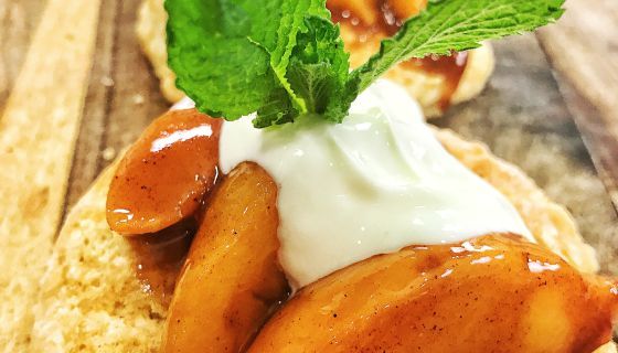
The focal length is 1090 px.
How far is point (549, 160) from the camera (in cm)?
22.0
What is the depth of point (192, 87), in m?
0.149
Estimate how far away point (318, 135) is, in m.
0.163
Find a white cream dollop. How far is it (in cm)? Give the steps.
Position in the image: (365, 184)
Opposite edges: (220, 164), (515, 211)
Size in pixels = √((515 − 220)² + (211 − 164)²) = 299 px
True size ≈ 4.4 cm
Distance = focal length × true size ÷ size in pixels = 1090 × 4.4 ÷ 299 = 16.0 cm
